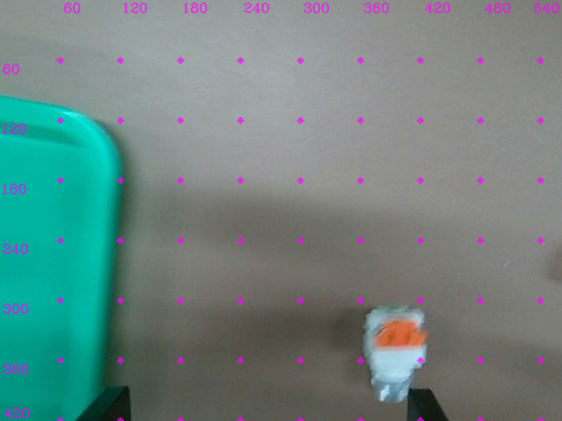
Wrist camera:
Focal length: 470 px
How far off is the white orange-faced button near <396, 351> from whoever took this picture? 35.2 cm
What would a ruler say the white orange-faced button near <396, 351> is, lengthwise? 7.4 cm
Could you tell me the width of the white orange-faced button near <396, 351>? 4.6 cm
